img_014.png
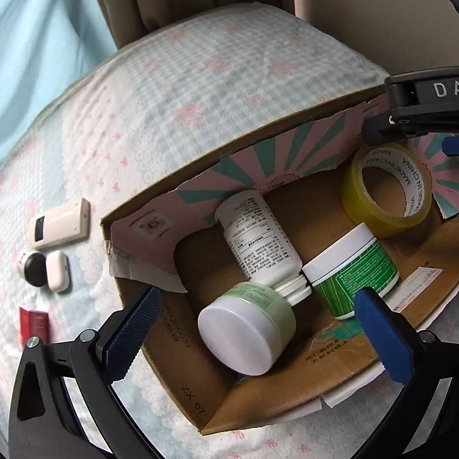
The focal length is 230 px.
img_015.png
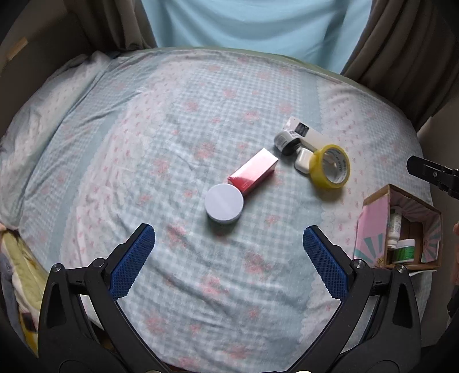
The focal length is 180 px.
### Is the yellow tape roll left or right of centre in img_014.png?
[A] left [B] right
B

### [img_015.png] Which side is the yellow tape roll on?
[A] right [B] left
A

